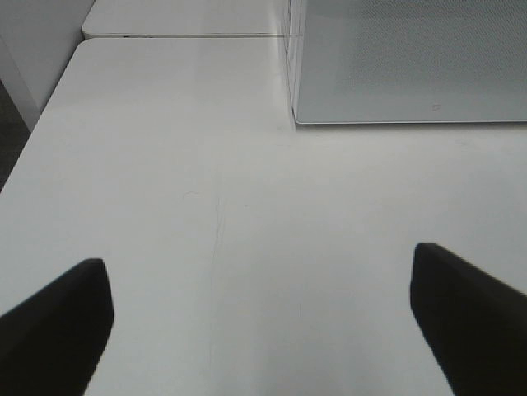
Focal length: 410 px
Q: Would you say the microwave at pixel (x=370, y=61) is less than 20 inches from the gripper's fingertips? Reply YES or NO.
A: YES
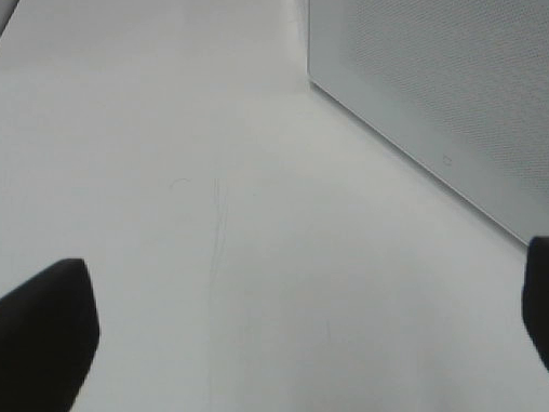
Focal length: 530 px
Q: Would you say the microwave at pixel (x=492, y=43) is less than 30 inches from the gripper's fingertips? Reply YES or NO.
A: YES
